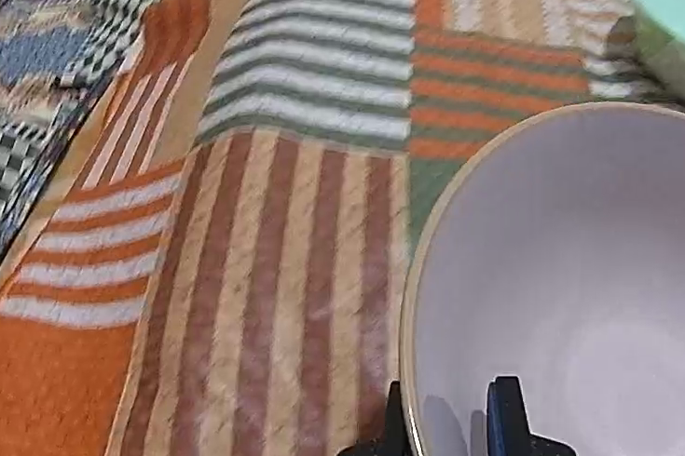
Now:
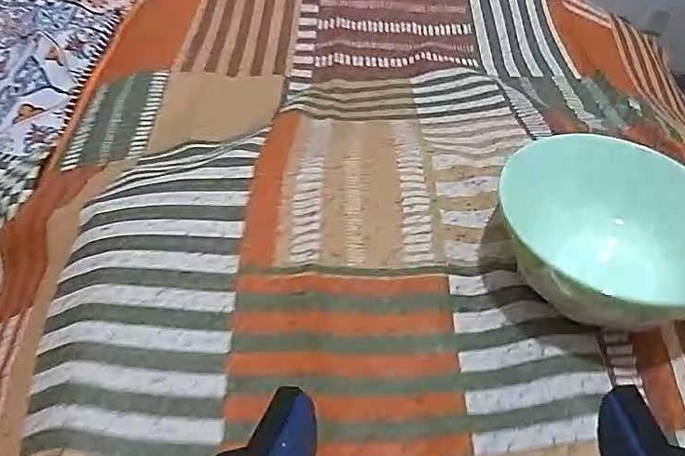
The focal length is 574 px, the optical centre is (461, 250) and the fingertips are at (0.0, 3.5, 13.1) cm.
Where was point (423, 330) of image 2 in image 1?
[567, 87]
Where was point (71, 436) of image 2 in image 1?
[264, 119]
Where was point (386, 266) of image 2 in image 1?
[535, 43]
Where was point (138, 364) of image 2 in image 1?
[328, 76]
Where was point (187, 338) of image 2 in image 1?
[372, 65]
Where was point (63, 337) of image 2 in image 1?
[251, 55]
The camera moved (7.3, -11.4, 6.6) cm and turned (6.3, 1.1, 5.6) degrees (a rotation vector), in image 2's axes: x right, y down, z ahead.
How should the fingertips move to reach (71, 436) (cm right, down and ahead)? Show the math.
In image 1: (264, 119)
Lens distortion: too large to triangulate
Estimated depth ~ 21.3 cm
Right of the camera ~ -18.3 cm
Down from the camera ~ 8.8 cm
From the fingertips = (right, down, depth) - fingertips = (-18.3, 8.8, 21.3) - (0.0, 3.5, 13.1) = (-18.3, 5.3, 8.2) cm
Between the fingers? no
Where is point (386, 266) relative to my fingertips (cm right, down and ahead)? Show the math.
In image 1: (535, 43)
Lens distortion: too large to triangulate
Estimated depth ~ 32.1 cm
Right of the camera = (x - centre x) * depth / focal length = (386 - 461) * 32.1 / 574 = -4.2 cm
Down from the camera = (y - centre y) * depth / focal length = (266 - 250) * 32.1 / 574 = 0.9 cm
From the fingertips = (right, down, depth) - fingertips = (-4.2, 0.9, 32.1) - (0.0, 3.5, 13.1) = (-4.2, -2.6, 19.0) cm
Between the fingers? no
